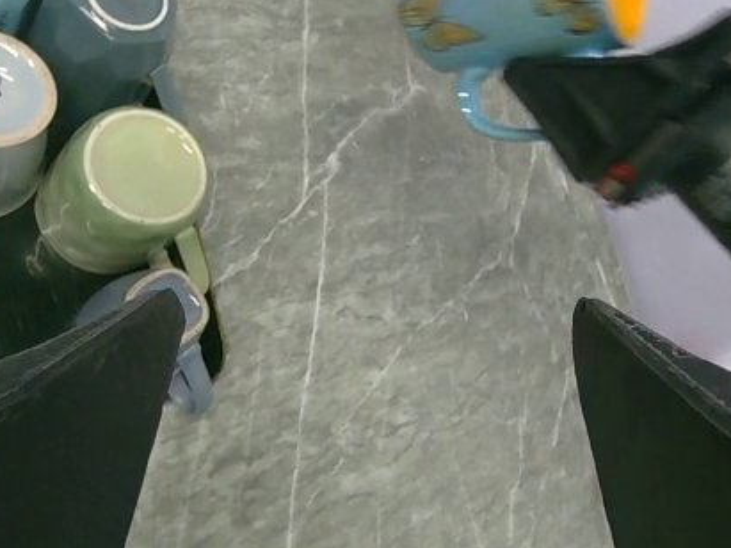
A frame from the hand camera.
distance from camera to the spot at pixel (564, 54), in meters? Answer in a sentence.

The spot at pixel (564, 54) sits 0.337 meters from the camera.

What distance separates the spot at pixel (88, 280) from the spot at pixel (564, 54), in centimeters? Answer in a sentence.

distance from the spot at pixel (88, 280) to the spot at pixel (564, 54) is roughly 32.8 centimeters

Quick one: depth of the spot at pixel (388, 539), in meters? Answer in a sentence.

The camera is separated from the spot at pixel (388, 539) by 0.548 meters.

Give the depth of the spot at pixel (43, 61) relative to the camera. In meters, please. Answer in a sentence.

The estimated depth of the spot at pixel (43, 61) from the camera is 0.418 meters.

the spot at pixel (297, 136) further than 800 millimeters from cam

no

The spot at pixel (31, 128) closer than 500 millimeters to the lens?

yes

